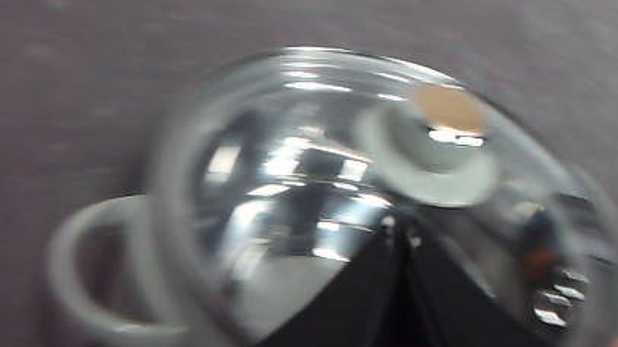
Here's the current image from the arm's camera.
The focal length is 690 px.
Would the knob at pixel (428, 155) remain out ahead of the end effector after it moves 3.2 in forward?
yes
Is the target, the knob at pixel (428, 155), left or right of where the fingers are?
right
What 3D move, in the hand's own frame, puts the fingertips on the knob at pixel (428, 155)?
right 0.5 in, down 2.3 in and forward 6.5 in
